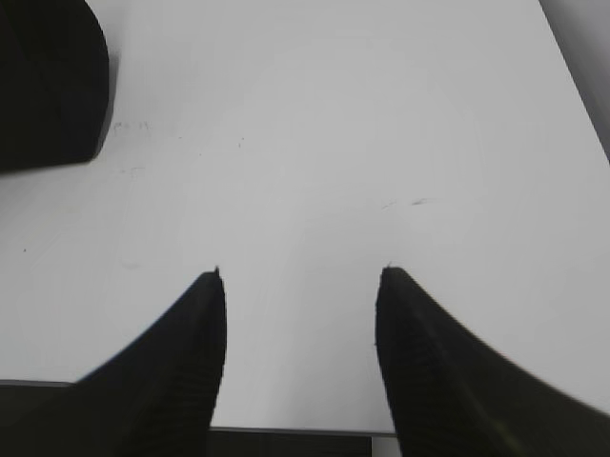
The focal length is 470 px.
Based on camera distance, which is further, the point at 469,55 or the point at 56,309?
the point at 469,55

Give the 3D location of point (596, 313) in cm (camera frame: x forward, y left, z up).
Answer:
(33.9, -20.8, -7.3)

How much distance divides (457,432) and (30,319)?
35.5 cm

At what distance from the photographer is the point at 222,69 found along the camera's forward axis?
0.470m

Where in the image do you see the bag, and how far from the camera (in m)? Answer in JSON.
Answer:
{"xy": [48, 80], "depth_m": 0.360}

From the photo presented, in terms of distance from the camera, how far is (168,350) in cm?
8.2

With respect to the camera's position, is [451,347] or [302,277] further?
[302,277]

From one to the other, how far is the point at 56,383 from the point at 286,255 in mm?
179

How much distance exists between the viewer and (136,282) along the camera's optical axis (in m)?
0.354

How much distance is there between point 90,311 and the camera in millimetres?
343

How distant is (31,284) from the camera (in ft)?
1.164

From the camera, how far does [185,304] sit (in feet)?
0.322

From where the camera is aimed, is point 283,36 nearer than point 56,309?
No

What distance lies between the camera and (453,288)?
349 millimetres

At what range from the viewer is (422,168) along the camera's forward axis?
40.6 centimetres

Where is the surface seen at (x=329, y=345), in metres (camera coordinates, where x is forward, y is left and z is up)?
(0.328, -0.016, -0.094)

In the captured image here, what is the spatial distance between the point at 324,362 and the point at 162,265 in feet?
0.470

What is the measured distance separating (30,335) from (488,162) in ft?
1.260
